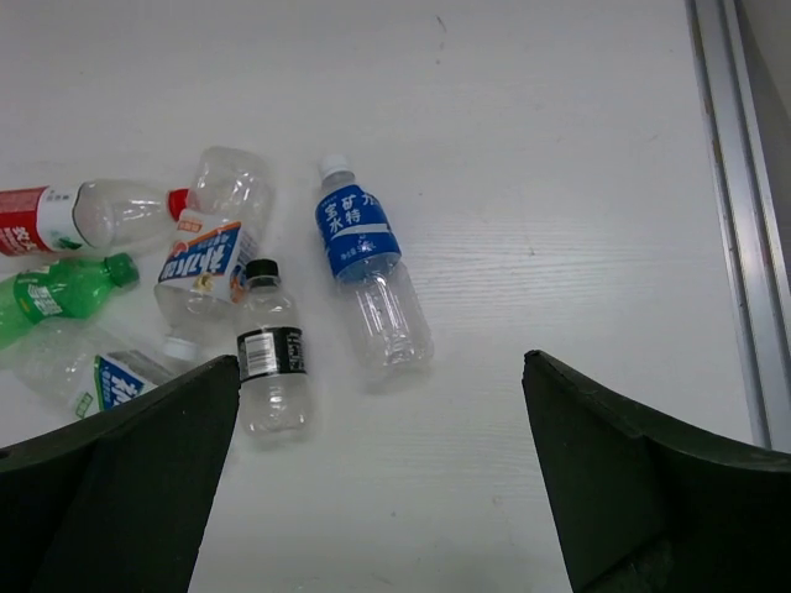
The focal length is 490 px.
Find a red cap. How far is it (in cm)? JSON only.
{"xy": [177, 198], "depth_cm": 45.7}
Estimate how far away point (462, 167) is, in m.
0.49
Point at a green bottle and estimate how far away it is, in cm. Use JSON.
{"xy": [69, 287], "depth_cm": 44.4}
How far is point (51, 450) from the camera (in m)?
0.08
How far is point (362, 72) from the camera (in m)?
0.52
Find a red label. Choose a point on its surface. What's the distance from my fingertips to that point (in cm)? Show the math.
Where the fingertips would meet: pixel (380, 363), depth ~ 14.9 cm
Red label: pixel (20, 240), depth ~ 45.1 cm
Forward = object depth - fingertip depth = 45.1 - 14.9 = 30.2 cm
Right of the fingertips ~ -34.8 cm
Down from the fingertips ~ -7.5 cm
Total distance = sqrt(forward**2 + right**2 + down**2) = sqrt(30.2**2 + (-34.8)**2 + (-7.5)**2) = 46.7 cm
